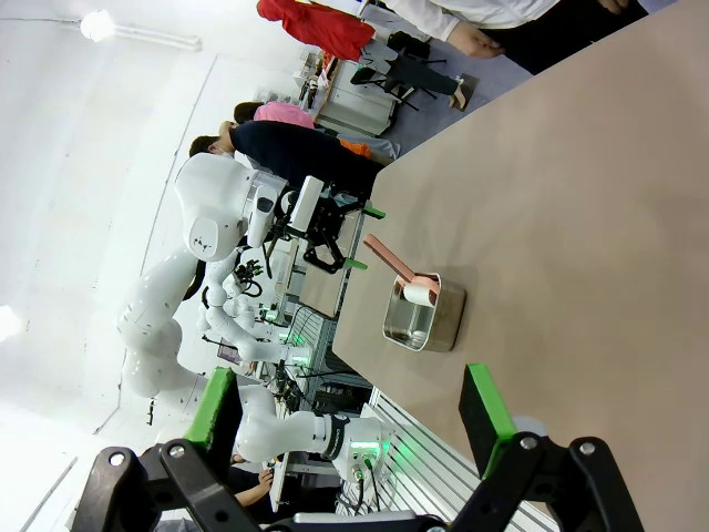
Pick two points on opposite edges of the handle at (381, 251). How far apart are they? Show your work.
Actual span ≈ 10.5 cm
Edges: (364, 236), (412, 278)
Apparent span = √((412 − 364)² + (278 − 236)²) = 64 px
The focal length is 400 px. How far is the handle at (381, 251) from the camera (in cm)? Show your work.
Distance = focal length × actual span / apparent span = 400 × 10.5 / 64 = 65.6 cm
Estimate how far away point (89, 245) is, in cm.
344.2
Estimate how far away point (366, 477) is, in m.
0.98
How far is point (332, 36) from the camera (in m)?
2.12
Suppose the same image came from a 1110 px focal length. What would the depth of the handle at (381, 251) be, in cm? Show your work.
Distance = focal length × actual span / apparent span = 1110 × 10.5 / 64 = 182.1 cm
